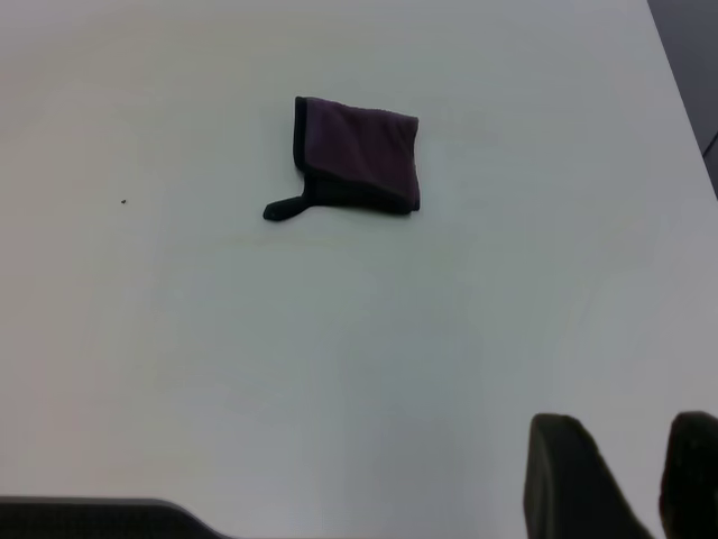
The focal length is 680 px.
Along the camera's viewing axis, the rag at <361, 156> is 23.3 in out.
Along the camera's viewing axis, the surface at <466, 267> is 22.0 in out.
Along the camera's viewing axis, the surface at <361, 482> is 18.2 in out.
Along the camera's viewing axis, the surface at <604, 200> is 23.7 in out.
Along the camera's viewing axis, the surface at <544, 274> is 22.0 in out.
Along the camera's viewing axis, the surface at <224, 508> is 17.7 in out.
